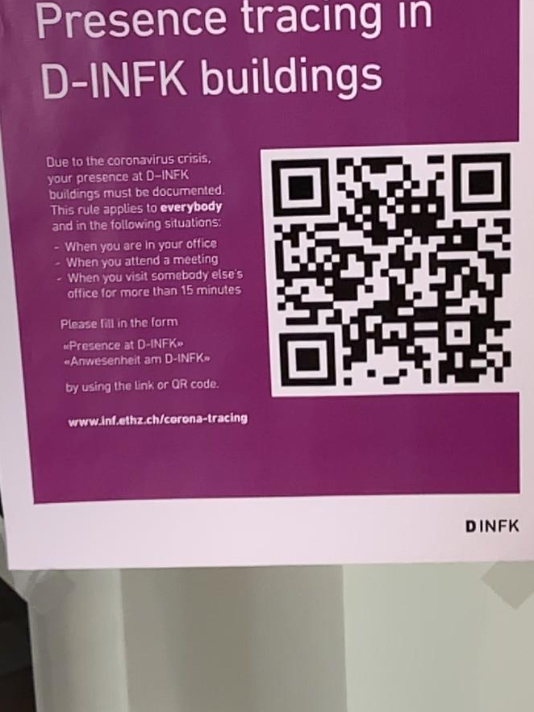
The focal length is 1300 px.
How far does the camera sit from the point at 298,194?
0.47 meters

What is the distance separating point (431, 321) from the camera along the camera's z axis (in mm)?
476

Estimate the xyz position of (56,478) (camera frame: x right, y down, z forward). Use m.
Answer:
(-0.08, 0.05, 0.50)

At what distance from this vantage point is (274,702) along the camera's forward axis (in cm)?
118

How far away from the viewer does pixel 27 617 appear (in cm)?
105

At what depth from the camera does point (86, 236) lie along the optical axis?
1.56 feet

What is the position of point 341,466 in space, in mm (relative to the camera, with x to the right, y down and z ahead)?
(28, 42, 500)

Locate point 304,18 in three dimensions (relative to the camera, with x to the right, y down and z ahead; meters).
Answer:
(0.01, -0.12, 0.45)

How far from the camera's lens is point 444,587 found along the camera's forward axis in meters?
1.15

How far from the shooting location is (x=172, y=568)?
100cm

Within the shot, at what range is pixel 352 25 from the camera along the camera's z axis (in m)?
0.45

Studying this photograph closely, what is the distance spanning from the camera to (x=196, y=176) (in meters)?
0.47
